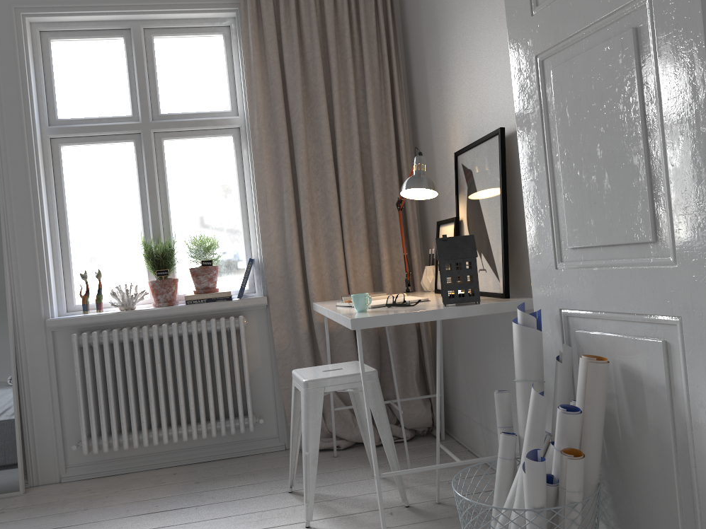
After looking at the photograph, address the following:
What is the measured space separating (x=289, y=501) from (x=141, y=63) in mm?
2337

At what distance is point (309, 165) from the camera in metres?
3.30

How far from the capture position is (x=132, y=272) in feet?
11.0

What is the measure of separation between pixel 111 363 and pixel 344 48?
2.03 m

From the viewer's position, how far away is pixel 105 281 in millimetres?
3328

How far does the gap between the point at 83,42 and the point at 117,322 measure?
1494mm

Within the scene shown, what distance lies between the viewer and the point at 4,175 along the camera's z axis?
10.2 feet

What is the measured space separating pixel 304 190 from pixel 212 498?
153 cm

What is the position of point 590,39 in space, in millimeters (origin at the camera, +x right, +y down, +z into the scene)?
(594, -563, 1571)

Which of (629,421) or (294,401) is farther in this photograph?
(294,401)

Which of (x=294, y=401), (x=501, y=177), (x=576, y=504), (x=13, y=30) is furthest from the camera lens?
(x=13, y=30)

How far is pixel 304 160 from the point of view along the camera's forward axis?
3.24 metres

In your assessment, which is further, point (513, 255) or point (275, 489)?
point (275, 489)

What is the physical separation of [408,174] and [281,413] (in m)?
1.44

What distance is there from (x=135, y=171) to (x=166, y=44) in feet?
2.34

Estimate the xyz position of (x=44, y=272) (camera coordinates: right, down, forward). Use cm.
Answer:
(-155, 4, 314)

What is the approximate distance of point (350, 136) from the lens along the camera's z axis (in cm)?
334

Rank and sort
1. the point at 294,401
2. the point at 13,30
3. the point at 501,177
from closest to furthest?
the point at 501,177 < the point at 294,401 < the point at 13,30

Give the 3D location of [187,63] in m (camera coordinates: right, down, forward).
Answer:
(-0.90, -1.10, 3.41)

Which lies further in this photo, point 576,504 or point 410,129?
point 410,129

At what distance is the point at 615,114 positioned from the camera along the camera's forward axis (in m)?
1.50

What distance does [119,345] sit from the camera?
312 cm

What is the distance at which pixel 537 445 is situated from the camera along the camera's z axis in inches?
59.1
